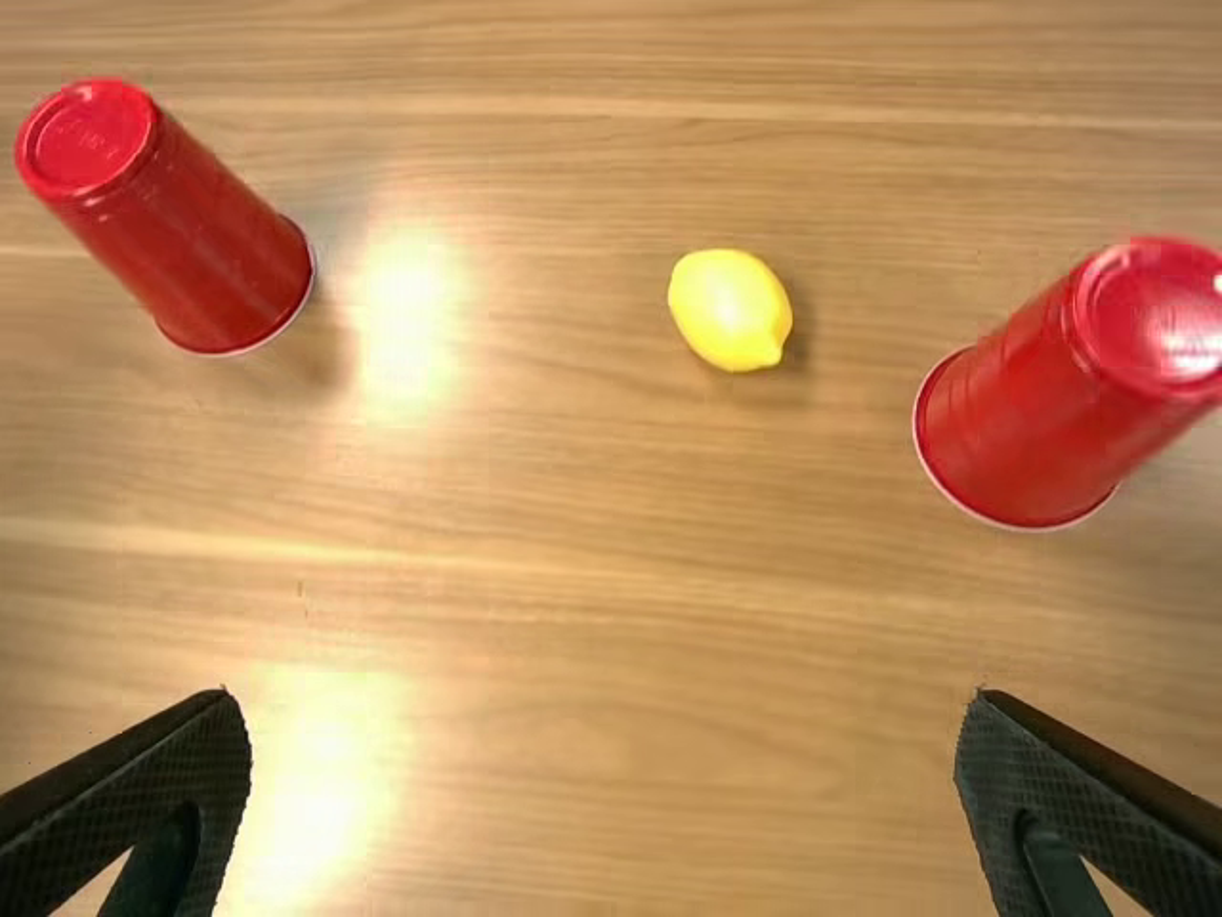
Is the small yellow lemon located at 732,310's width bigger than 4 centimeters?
Yes
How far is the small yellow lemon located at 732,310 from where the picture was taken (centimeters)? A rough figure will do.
Approx. 33 centimeters
